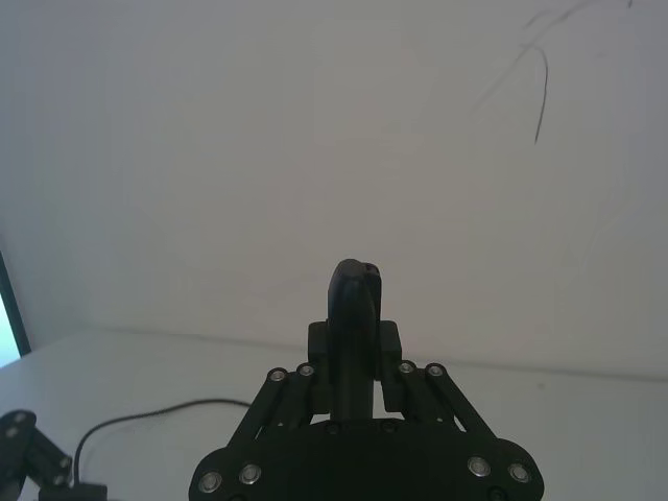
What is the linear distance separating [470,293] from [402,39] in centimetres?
34.3

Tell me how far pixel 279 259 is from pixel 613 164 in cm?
45.5

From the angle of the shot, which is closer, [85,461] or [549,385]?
[85,461]

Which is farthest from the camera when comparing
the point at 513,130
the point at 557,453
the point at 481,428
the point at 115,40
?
the point at 115,40

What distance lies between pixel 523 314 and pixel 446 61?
0.348m

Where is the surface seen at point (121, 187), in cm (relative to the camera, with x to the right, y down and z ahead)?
(-35.1, -10.3, 66.7)

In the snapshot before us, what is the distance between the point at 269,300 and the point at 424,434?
56.9 cm

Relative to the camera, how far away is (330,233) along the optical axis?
59.3cm

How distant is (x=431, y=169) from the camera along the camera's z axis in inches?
20.87

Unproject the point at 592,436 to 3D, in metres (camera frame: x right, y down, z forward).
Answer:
(0.273, 0.199, 0.433)

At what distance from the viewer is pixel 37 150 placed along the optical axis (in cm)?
69.1

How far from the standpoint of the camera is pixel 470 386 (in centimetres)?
53.0

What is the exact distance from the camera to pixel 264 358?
0.603 m

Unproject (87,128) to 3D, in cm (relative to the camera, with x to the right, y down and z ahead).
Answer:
(-39.8, -19.5, 65.0)

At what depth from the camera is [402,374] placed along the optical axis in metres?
0.143

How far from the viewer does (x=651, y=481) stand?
38.2 cm

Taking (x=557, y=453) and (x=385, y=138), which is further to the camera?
(x=385, y=138)

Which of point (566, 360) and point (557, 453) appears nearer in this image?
point (557, 453)

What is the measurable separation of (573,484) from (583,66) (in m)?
0.438

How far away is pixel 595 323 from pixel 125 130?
73.4cm

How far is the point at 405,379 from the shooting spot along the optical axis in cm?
14.1

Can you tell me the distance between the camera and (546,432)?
1.446ft

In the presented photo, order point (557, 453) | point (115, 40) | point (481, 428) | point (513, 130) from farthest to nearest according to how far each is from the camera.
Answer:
point (115, 40)
point (513, 130)
point (557, 453)
point (481, 428)
